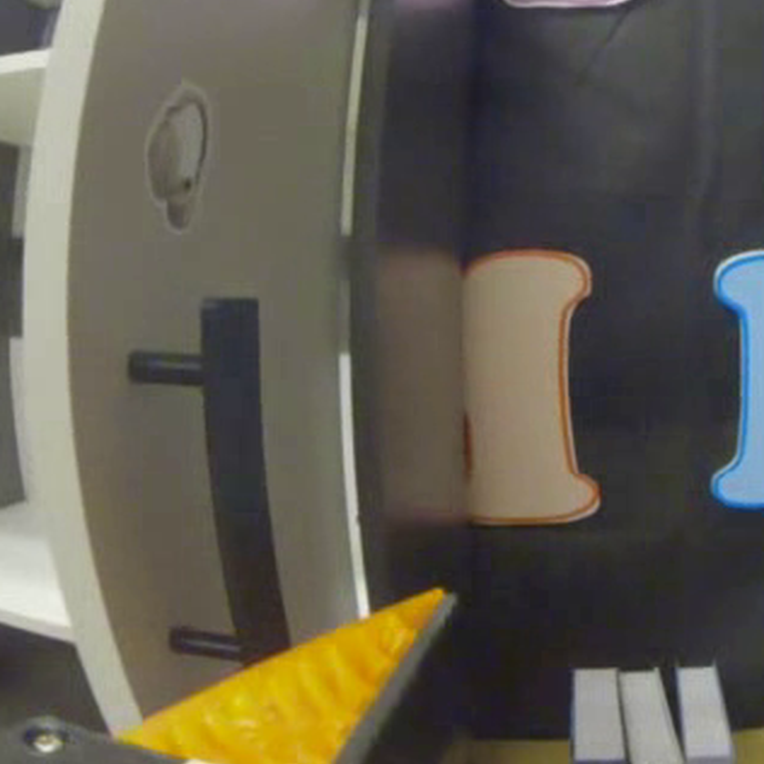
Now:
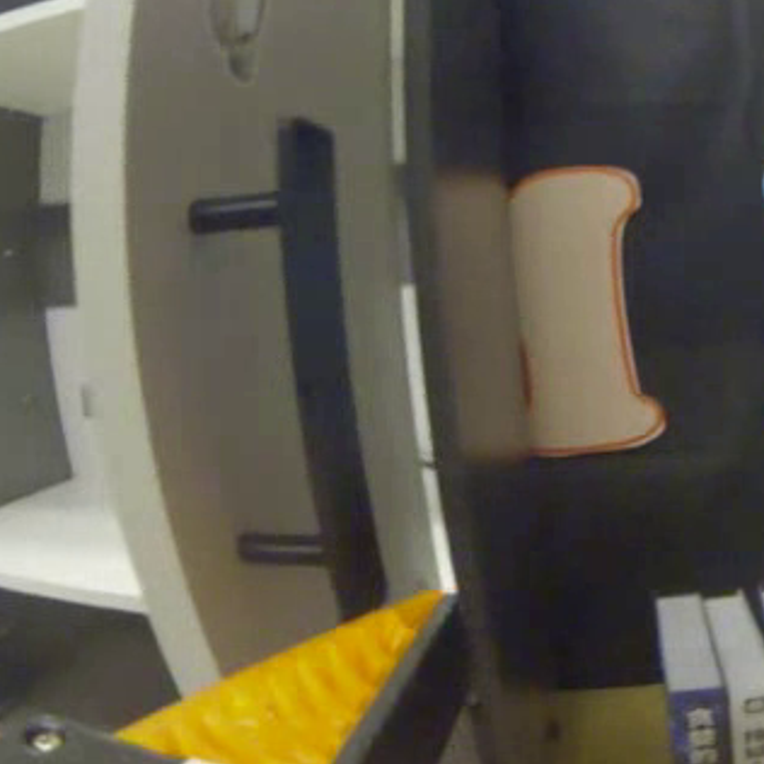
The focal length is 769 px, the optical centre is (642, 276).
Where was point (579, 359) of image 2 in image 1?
[519, 434]
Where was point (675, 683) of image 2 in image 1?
[582, 751]
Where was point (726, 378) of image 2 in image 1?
[663, 461]
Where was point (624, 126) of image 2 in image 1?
[582, 212]
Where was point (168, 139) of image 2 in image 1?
[104, 289]
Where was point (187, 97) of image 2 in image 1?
[123, 246]
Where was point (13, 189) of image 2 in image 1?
out of view
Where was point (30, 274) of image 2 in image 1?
out of view
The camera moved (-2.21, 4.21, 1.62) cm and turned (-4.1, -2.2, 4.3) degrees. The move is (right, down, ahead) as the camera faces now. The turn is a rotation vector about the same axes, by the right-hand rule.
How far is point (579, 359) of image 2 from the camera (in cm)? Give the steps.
Match in image 1: (519, 434)
Lens distortion: too large to triangulate
Estimated depth ≈ 76.1 cm
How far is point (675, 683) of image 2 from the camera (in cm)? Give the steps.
Match in image 1: (582, 751)
Lens distortion: too large to triangulate
Estimated depth ≈ 44.0 cm
